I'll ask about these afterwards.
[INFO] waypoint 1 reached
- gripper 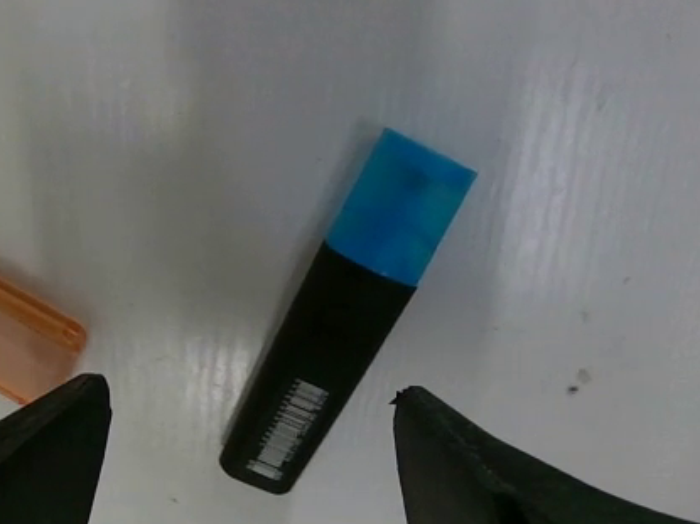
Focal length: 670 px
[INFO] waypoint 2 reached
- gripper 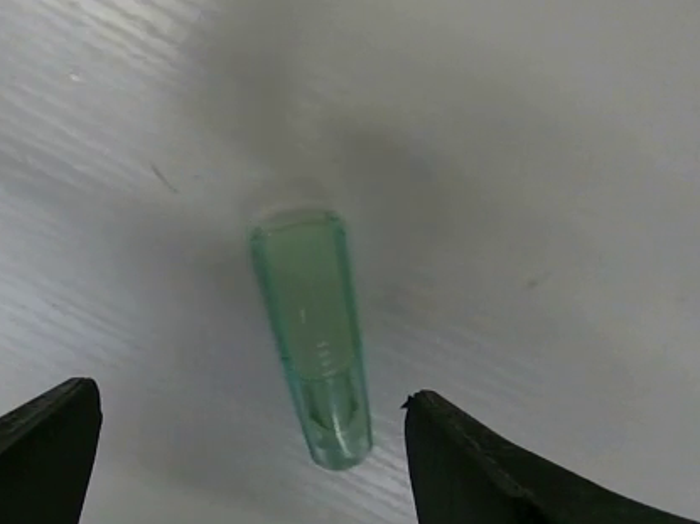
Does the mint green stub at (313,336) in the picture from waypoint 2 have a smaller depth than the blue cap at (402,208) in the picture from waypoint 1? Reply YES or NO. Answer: NO
